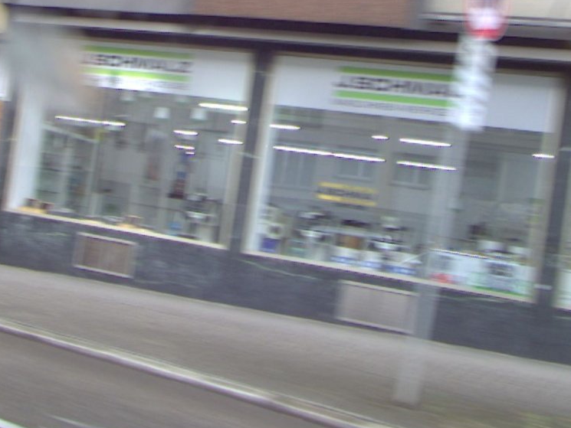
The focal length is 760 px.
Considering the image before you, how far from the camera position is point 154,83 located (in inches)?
422

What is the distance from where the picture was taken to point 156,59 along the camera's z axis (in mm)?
10736

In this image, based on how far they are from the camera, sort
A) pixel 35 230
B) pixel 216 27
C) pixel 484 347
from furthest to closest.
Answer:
1. pixel 35 230
2. pixel 216 27
3. pixel 484 347

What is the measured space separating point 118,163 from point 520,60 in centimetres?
888

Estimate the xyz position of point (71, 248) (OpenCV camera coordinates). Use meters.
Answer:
(-3.16, 0.49, 10.91)

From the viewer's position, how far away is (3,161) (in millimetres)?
11263

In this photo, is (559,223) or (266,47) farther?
(266,47)

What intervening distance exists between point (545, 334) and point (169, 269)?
192 inches

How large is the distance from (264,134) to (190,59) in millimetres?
1530

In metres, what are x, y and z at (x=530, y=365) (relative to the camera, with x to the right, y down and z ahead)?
(2.77, 1.67, 8.95)

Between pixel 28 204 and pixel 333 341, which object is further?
pixel 28 204

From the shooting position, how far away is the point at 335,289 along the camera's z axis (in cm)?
987

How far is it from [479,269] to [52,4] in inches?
275

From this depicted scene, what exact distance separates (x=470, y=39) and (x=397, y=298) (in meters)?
4.46

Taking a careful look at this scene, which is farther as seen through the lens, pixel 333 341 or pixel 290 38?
pixel 290 38

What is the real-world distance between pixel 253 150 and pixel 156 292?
7.67 ft

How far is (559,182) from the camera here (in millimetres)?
9308

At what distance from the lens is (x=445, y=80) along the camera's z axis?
972 centimetres

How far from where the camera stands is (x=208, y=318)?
920cm

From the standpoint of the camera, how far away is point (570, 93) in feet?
30.6

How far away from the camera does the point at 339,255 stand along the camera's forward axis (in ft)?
33.7

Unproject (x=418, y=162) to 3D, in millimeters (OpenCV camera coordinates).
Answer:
(3153, -1200, 18552)

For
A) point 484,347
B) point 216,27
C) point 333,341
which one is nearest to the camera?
point 333,341
